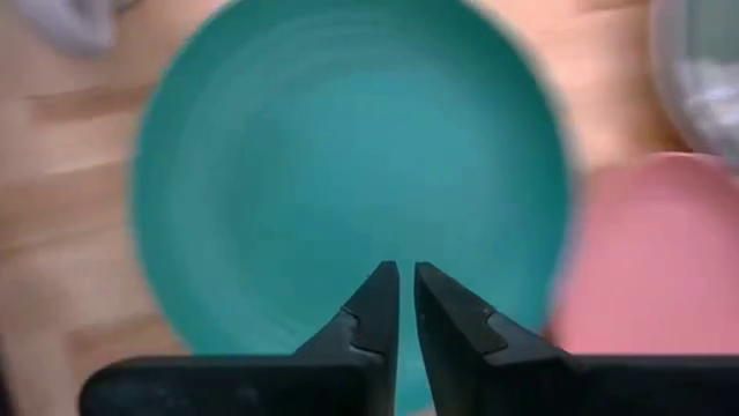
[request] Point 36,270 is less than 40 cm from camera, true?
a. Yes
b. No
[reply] a
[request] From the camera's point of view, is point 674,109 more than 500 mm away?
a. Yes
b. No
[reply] b
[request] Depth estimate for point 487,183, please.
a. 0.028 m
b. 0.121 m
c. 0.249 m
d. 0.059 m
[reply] c
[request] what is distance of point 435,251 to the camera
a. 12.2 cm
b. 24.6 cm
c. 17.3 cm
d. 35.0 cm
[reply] b
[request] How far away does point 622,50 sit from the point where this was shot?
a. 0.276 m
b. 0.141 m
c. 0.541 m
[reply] a
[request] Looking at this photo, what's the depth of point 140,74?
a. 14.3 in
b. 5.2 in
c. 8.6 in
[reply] c
